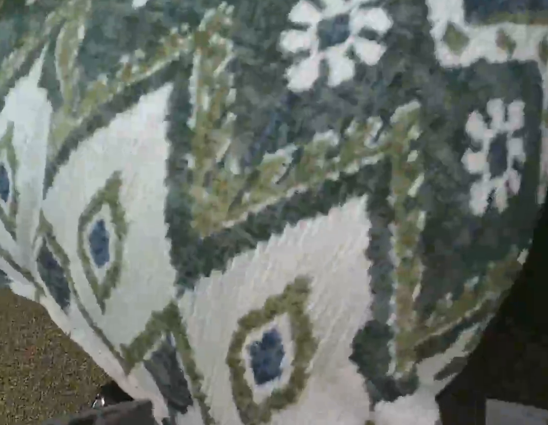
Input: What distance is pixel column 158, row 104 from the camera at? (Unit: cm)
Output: about 19.6 centimetres
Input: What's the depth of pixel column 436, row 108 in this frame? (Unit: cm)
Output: about 18.8 centimetres
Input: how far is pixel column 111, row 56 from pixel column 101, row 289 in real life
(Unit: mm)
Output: about 96 millimetres
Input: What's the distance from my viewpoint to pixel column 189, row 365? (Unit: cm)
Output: about 18.0 centimetres
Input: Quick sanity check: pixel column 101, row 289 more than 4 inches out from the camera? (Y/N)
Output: Y
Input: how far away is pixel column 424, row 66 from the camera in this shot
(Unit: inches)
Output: about 7.6 inches
